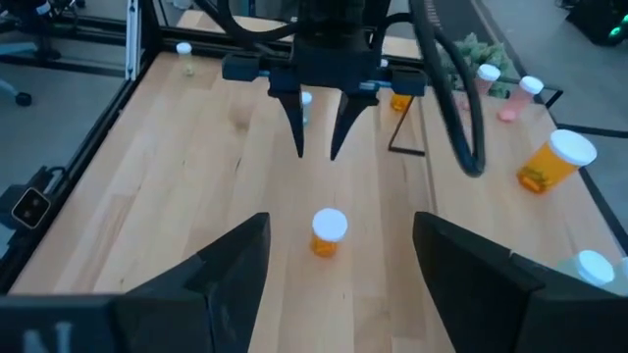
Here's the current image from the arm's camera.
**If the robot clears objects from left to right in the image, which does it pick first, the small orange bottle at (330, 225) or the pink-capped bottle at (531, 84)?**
The small orange bottle

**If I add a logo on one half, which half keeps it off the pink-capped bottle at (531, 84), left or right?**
Left

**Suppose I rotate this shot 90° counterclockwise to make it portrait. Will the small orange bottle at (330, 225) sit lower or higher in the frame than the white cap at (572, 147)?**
Lower

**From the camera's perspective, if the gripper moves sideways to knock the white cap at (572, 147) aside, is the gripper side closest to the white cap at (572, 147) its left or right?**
Right

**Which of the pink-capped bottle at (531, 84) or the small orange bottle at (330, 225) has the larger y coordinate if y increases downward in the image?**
The small orange bottle

